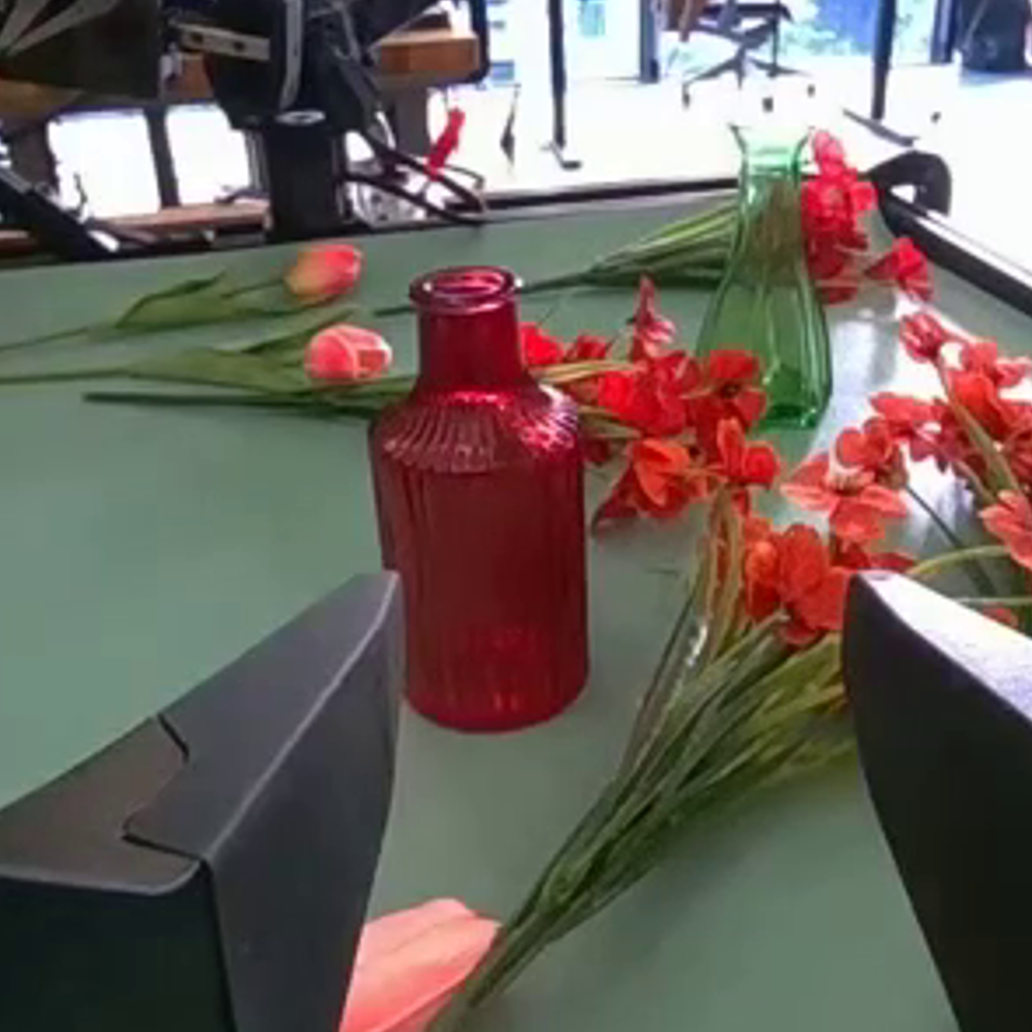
Next: overall length of the red vase. I need it in centimetres. Round it. 13
